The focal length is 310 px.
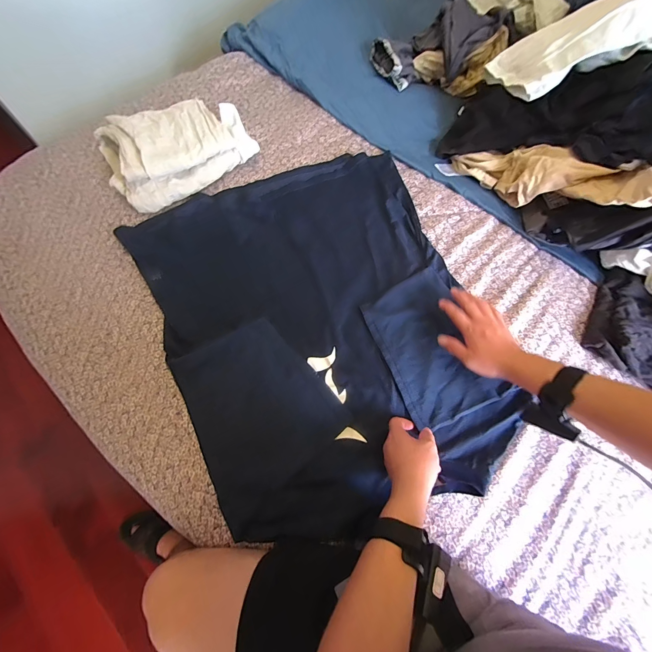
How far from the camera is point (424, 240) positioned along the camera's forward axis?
621 mm

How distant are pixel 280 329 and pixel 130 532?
0.670m

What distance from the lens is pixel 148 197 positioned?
0.607 meters

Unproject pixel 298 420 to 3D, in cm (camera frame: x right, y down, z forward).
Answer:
(-4.3, 14.8, 48.5)

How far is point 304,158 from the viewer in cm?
70.6

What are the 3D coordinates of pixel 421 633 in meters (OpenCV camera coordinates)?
(0.096, 0.306, 0.308)

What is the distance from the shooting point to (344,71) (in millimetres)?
775

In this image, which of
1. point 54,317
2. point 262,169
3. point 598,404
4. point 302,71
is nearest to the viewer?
point 598,404

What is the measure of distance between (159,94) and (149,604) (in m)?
1.001

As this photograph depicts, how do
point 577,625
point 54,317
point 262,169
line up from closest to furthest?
point 577,625 → point 54,317 → point 262,169

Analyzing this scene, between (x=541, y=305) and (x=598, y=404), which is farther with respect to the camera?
(x=541, y=305)

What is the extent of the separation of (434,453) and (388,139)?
693mm

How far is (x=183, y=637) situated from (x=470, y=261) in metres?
0.729

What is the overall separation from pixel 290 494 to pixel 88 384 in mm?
371

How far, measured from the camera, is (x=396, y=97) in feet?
2.461

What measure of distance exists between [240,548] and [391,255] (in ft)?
1.791

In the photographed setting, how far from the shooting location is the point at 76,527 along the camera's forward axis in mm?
861

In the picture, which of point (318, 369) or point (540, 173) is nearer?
point (318, 369)

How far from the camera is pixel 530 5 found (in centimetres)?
83.7

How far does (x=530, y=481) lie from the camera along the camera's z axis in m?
0.467

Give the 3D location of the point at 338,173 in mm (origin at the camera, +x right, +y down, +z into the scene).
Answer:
(28, -338, 683)

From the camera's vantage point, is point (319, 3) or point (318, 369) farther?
point (319, 3)

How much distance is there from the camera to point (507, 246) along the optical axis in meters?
0.640
